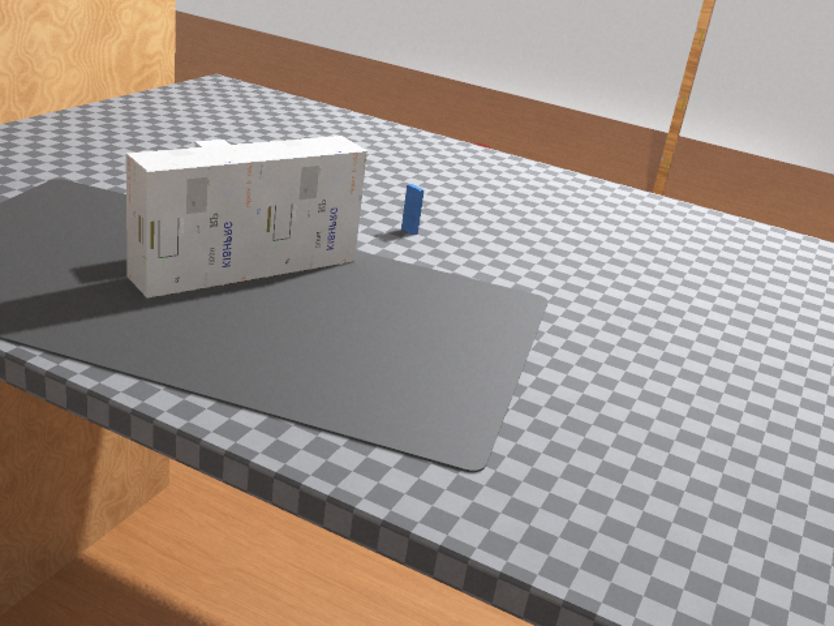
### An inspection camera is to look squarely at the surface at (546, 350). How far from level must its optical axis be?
90 deg

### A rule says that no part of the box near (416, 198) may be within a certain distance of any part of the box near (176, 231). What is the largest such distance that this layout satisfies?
97 millimeters

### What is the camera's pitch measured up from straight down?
63 deg

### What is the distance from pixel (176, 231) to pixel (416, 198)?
288 millimeters

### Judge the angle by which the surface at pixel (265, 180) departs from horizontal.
90 deg

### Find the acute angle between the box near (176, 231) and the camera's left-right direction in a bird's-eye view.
37 deg

